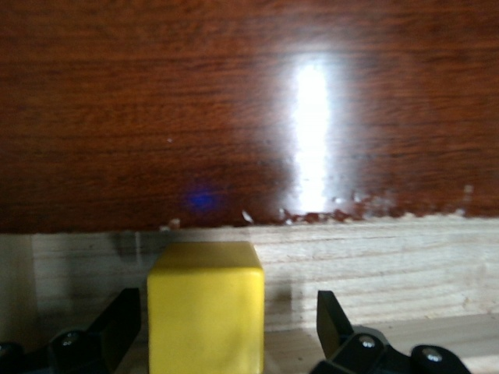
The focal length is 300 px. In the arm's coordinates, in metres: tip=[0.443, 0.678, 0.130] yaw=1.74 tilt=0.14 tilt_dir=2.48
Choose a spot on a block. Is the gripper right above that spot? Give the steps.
Block: pixel (206, 312)
Going straight down, the gripper lands at: (231, 297)
Offset right in the image ≈ -0.012 m
Offset up in the image ≈ 0.010 m, after correcting for the viewing angle (in raw pixels, the point is below the landing spot)
Image right, in the arm's axes = (cos(yaw), sin(yaw)) = (cos(1.74), sin(1.74)) = (-0.168, 0.986)
Image up, in the arm's axes = (-sin(yaw), cos(yaw)) = (-0.986, -0.168)
Move = offset right × image right + offset up × image up = -0.012 × (-0.168, 0.986) + 0.010 × (-0.986, -0.168) = (-0.008, -0.014) m
Target = tip + move = (0.443, 0.678) + (-0.008, -0.014) = (0.435, 0.664) m
Distance to move = √((-0.008)² + (-0.014)²) = 0.016 m
Lined up (within 0.02 m)? 0.016 < 0.02, so yes
